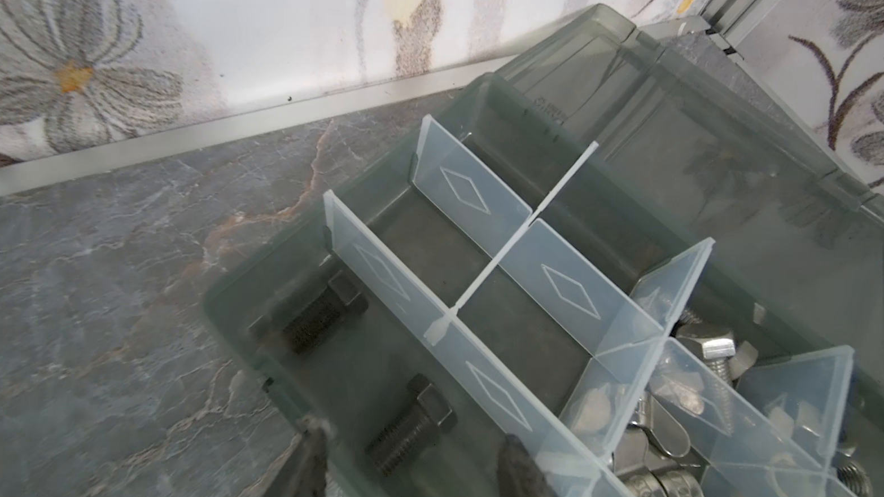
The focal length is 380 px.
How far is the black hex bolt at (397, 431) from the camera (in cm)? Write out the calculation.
Actual size ≈ 4.0 cm
Endpoints: (368, 456), (441, 395)
Apparent size = √((441 - 368)² + (456 - 395)²) = 95 px
Depth = focal length · actual size / apparent size = 380 · 4.0 / 95 = 16.0 cm
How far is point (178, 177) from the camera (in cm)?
21.9
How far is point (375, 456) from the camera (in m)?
0.165
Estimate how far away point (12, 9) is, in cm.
17.8
